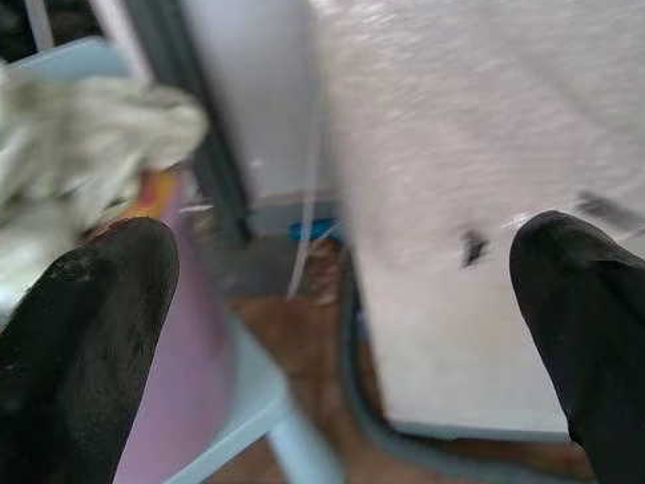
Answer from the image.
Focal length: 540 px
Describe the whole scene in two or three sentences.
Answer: Two black gripper fingers reach in from the lower left and lower right of a blurry indoor view. On the left, a pale cloth lies over a pinkish-purple object on a light blue stool or chair, and on the right stands a large whitish appliance-like box. A grey hose runs around the bottom of the box over a brown floor.
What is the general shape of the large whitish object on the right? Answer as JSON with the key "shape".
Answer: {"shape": "box-like"}
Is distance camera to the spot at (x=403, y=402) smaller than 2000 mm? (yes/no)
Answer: yes
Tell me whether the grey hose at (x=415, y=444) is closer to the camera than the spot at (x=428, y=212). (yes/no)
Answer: no
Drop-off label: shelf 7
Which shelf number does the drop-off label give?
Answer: Shelf 7
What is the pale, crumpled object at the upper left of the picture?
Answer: It is a piece of cloth.
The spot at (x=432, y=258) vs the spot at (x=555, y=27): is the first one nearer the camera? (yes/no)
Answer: no
